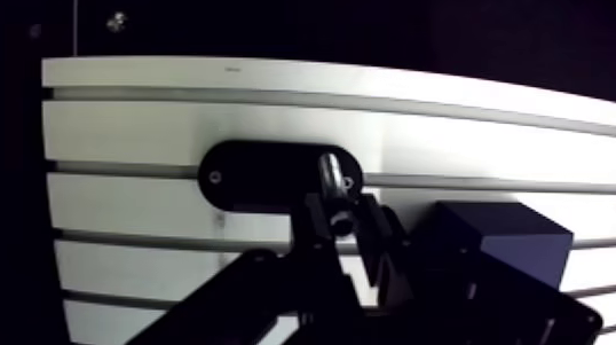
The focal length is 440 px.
<question>What is the distance between the camera and the holder at <250, 174>? (Unit: centimeters)</question>
<answer>26.9 cm</answer>
<question>Need depth of the bolt at <333, 182> from the camera. (Unit: centimeters)</question>
<answer>19.2 cm</answer>
<question>What's the camera's distance to pixel <553, 232>? (Unit: centimeters)</question>
<answer>24.5 cm</answer>
<question>how far the bolt at <333, 182> from the holder at <250, 174>
(Unit: centimeters)</question>
<answer>9.0 cm</answer>
<question>Pixel <348, 148>: more than 10 cm from the lens or not?</question>
<answer>yes</answer>
<question>Is it the case that pixel <378, 20> is closer to the camera than pixel <536, 188>?</question>
<answer>yes</answer>
<question>Say the depth of pixel <103, 288>. (Unit: centimeters)</question>
<answer>28.8 cm</answer>
